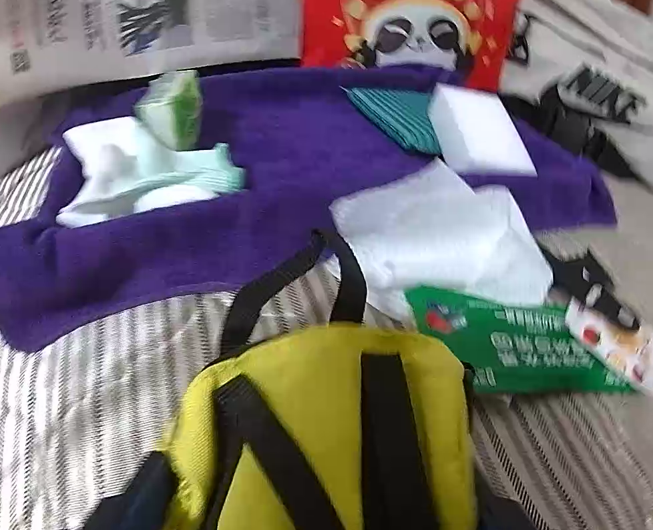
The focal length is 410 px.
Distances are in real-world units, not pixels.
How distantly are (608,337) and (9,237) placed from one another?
278 mm

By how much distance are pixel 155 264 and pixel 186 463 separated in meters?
0.103

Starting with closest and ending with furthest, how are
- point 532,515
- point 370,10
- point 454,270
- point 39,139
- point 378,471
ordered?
point 378,471
point 532,515
point 454,270
point 39,139
point 370,10

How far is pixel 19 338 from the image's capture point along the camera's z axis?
0.466ft

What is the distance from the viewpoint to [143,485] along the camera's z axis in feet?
0.245

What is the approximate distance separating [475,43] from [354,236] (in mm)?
330

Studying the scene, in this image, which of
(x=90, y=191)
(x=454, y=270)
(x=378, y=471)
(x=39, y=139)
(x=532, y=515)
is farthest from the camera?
(x=39, y=139)

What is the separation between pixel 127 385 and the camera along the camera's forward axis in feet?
0.459

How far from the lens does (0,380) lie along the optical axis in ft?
0.439

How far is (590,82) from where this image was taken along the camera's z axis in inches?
13.62

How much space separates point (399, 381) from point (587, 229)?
0.814 ft

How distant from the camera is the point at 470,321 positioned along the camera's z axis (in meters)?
0.164

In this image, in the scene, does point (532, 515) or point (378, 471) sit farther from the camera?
point (532, 515)

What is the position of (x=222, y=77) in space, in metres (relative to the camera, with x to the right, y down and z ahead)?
(-0.084, -0.163, 0.315)

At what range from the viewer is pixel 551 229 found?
0.244m

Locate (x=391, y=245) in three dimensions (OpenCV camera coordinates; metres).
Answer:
(0.029, -0.009, 0.183)

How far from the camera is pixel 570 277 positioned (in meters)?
0.206

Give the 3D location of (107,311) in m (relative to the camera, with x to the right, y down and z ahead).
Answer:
(-0.097, 0.017, 0.164)

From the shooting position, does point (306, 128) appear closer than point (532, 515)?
No

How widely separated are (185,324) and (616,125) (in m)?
0.457

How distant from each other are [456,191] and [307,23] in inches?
9.81

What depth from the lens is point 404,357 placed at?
9.3cm

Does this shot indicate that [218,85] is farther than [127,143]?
Yes
